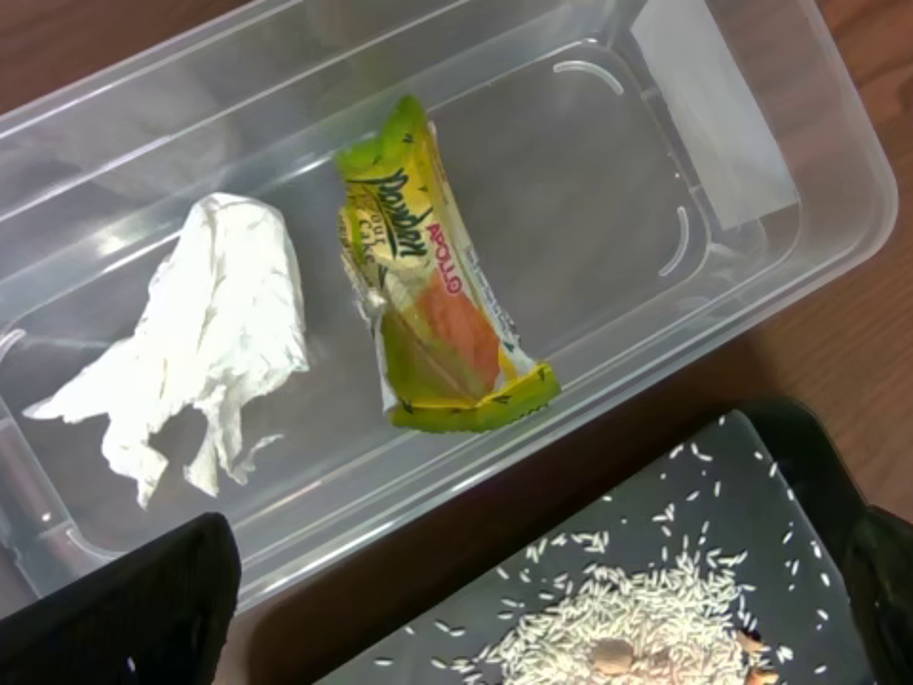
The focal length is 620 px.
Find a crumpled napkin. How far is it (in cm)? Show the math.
Pixel: (212, 352)
Edge pixels: (114, 471), (294, 252)
Size in the image = √((294 − 114)² + (471 − 252)²) = 283 px
Real size ≈ 10.3 cm
Distance from the camera = focal length × real size ÷ size in the image = 620 × 10.3 ÷ 283 = 22.6 cm
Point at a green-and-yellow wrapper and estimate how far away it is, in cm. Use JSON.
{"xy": [425, 276], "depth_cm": 20.5}
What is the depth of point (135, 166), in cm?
22.5
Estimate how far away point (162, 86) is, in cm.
20.3
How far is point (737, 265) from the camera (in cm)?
27.0
